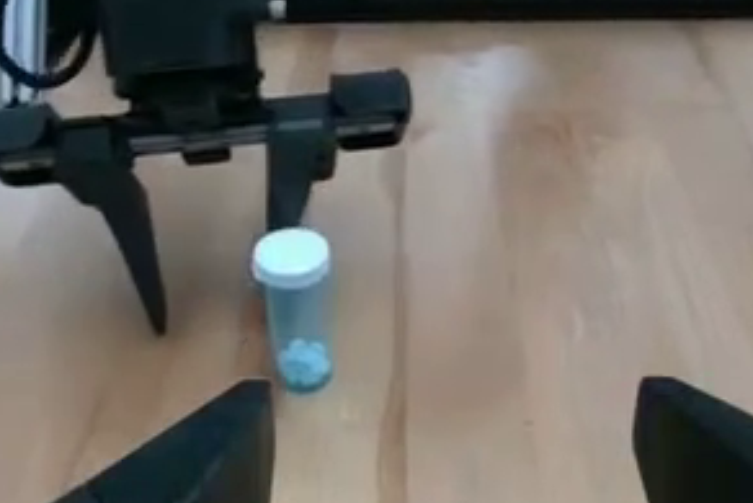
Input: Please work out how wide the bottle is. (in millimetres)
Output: about 23 mm
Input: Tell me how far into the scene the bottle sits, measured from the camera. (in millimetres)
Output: about 296 mm
